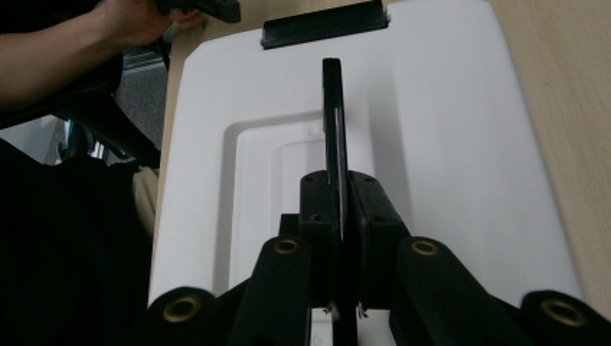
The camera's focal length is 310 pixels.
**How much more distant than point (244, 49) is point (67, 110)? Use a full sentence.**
The additional distance from the camera to point (67, 110), beyond point (244, 49), is 278 millimeters.

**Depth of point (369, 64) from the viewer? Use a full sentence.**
The distance from the camera to point (369, 64) is 163 millimeters.

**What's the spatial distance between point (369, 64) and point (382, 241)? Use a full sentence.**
From point (369, 64) to point (382, 241) it is 116 millimeters.

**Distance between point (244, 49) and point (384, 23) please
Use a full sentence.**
The Euclidean distance from point (244, 49) to point (384, 23) measures 82 millimeters.

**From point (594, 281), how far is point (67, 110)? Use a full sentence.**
The vector from point (594, 281) to point (67, 110) has a length of 641 millimeters.

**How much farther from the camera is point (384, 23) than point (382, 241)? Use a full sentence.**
Subtracting the depth of point (382, 241) from that of point (384, 23) gives 90 millimeters.

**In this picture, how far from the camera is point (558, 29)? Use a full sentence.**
The distance between the camera and point (558, 29) comes out to 282 millimeters.

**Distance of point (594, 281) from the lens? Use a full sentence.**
Judging by eye, point (594, 281) is 225 millimeters from the camera.

